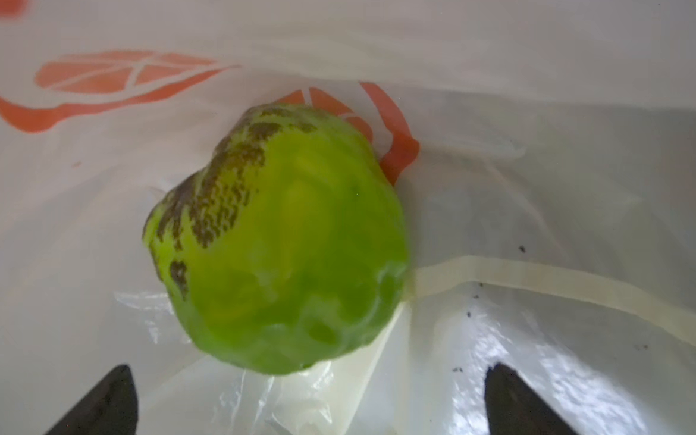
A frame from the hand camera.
the point at [558, 190] z distance from camera = 135 millimetres
Euclidean distance the point at [454, 343] to the point at [664, 31] = 113 millimetres
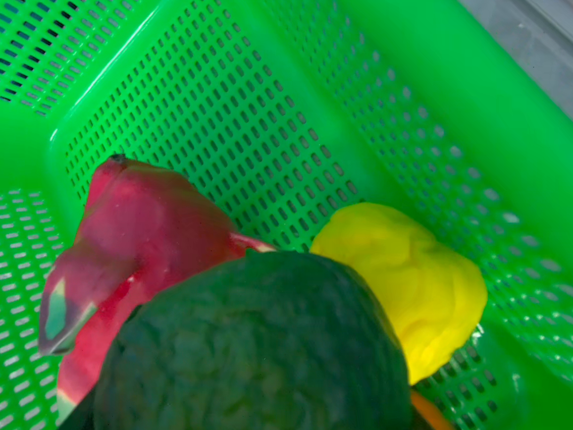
the point at [90, 427] z distance from camera = 69 millimetres
Euclidean distance the point at [424, 21] to the point at [54, 414] = 242 millimetres
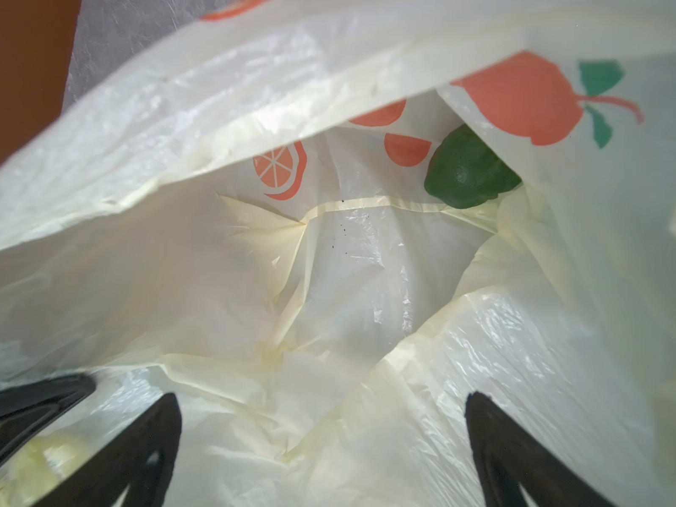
the point at [159, 91] z distance from camera = 65 millimetres
Euclidean distance the point at [104, 21] to the point at [41, 164] = 536 millimetres
